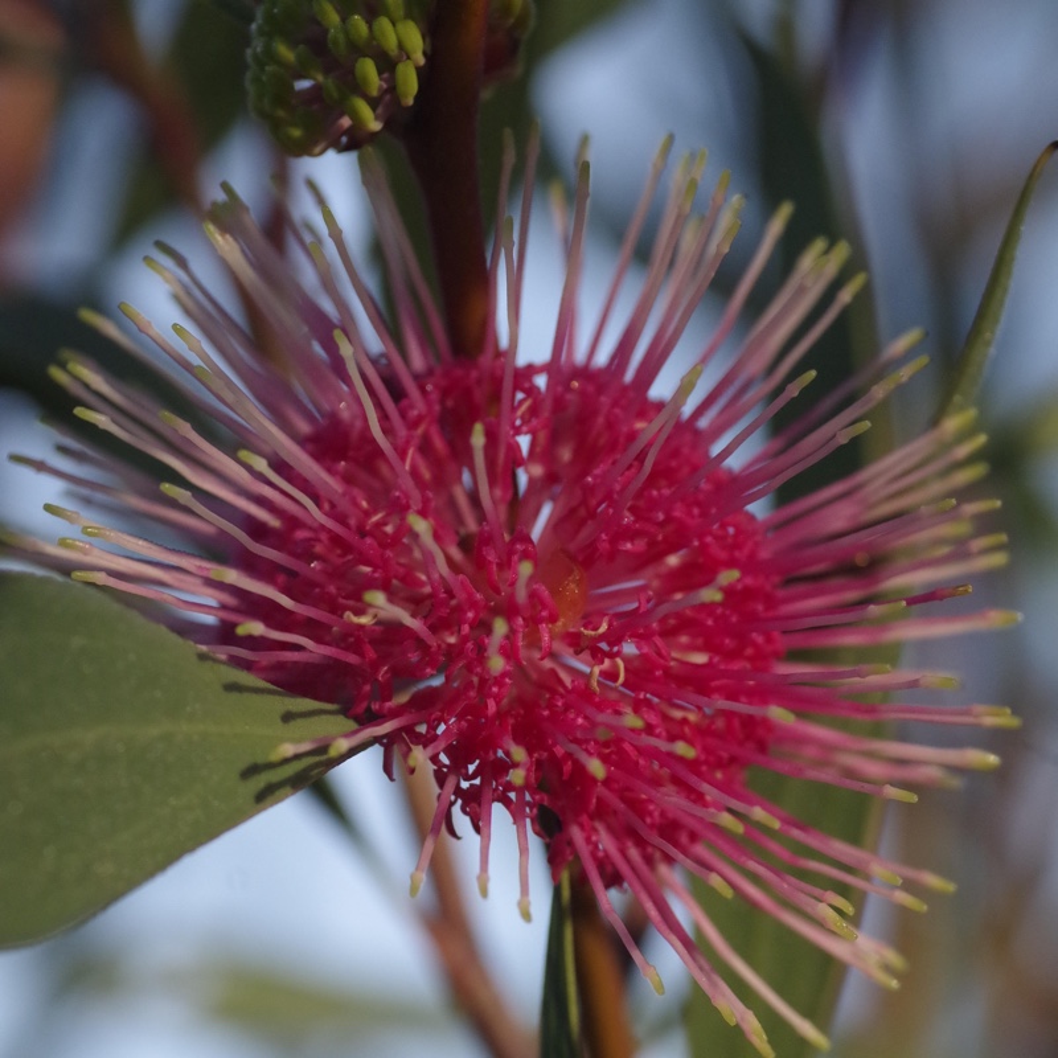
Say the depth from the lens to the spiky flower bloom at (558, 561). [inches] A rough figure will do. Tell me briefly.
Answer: Maybe 4 inches.
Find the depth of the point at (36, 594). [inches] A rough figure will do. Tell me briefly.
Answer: Around 3 inches.
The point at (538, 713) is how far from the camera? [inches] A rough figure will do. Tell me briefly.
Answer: 4 inches.
